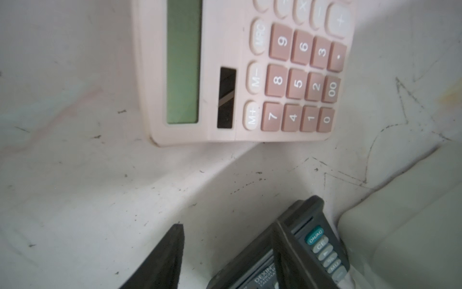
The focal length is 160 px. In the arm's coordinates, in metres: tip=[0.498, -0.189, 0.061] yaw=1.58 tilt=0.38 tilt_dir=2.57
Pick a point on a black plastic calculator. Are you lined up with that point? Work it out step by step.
Black plastic calculator: at (325, 249)
Going straight down, the gripper lands at: (217, 198)
Error right in the picture ≈ 0.087 m
Error up in the picture ≈ -0.042 m
Picture right, in the arm's axes = (cos(yaw), sin(yaw)) = (cos(1.58), sin(1.58)) = (-0.009, 1.000)
Picture up, in the arm's axes = (-sin(yaw), cos(yaw)) = (-1.000, -0.009)
Move = error right × picture right + error up × picture up = 0.087 × (-0.009, 1.000) + (-0.042) × (-1.000, -0.009) = (0.041, 0.087) m
New position = tip + move = (0.498, -0.189) + (0.041, 0.087) = (0.539, -0.102) m
Length of the move = √(0.041² + 0.087²) = 0.096 m
Lined up (within 0.02 m)? 0.096 ≥ 0.02, so no
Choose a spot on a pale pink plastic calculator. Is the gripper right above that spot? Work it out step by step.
Pale pink plastic calculator: at (249, 75)
Going straight down, the gripper lands at: (217, 198)
Error right in the picture ≈ 0.016 m
Error up in the picture ≈ 0.085 m
Picture right, in the arm's axes = (cos(yaw), sin(yaw)) = (cos(1.58), sin(1.58)) = (-0.009, 1.000)
Picture up, in the arm's axes = (-sin(yaw), cos(yaw)) = (-1.000, -0.009)
Move = error right × picture right + error up × picture up = 0.016 × (-0.009, 1.000) + 0.085 × (-1.000, -0.009) = (-0.085, 0.015) m
New position = tip + move = (0.498, -0.189) + (-0.085, 0.015) = (0.413, -0.174) m
Length of the move = √((-0.085)² + 0.015²) = 0.086 m
Lined up (within 0.02 m)? 0.086 ≥ 0.02, so no
